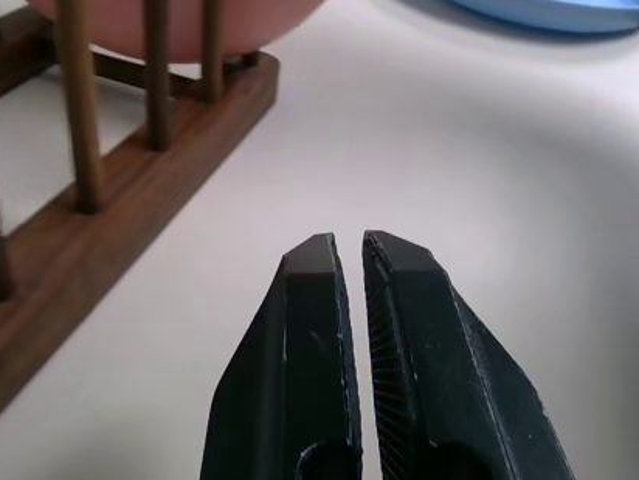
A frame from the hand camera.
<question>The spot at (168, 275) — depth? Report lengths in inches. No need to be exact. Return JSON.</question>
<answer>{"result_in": 7}</answer>
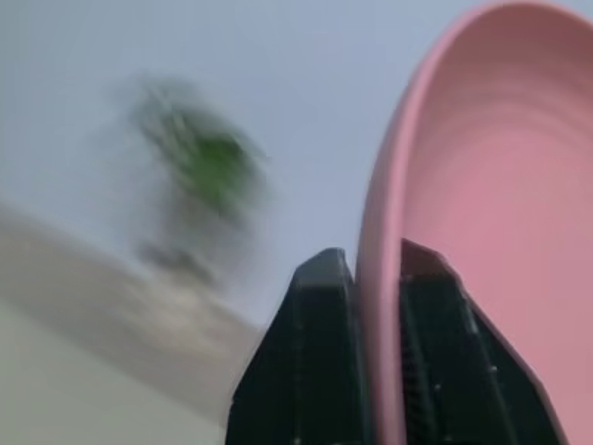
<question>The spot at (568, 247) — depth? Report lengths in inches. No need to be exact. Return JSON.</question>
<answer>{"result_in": 6}</answer>
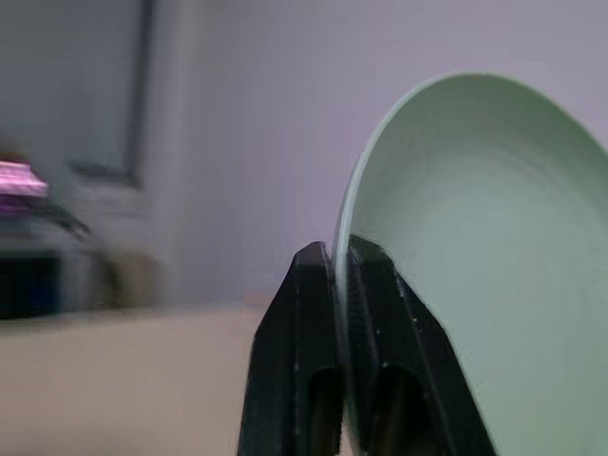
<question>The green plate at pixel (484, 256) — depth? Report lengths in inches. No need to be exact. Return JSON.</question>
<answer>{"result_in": 5}</answer>
